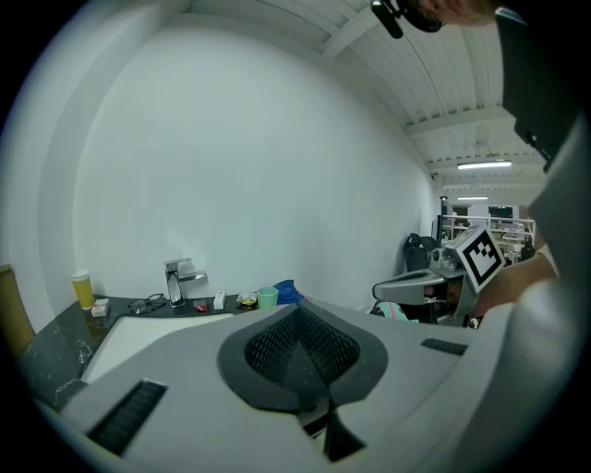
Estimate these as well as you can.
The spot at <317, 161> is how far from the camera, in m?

0.75 m.

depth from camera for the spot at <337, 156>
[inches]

Looks like 33 in.

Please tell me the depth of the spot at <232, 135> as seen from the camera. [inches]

Its depth is about 20 in.

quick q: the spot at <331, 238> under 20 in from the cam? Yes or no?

No.

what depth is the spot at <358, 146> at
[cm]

That's 95 cm.

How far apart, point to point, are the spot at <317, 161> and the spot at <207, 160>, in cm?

~57 cm

